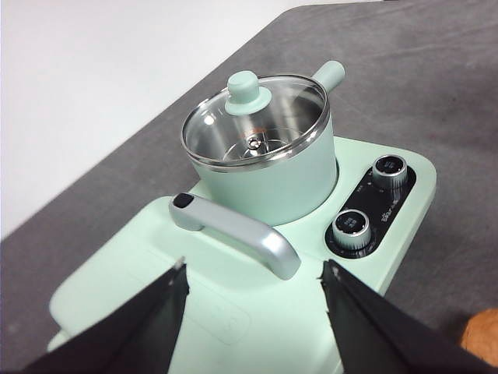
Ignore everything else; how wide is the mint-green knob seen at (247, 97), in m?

0.041 m.

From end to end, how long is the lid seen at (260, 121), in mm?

155 mm.

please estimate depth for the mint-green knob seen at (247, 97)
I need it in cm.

34.5 cm.

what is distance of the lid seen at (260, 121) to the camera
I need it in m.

0.377 m.

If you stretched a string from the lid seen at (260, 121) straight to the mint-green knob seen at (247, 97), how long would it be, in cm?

3.8 cm.

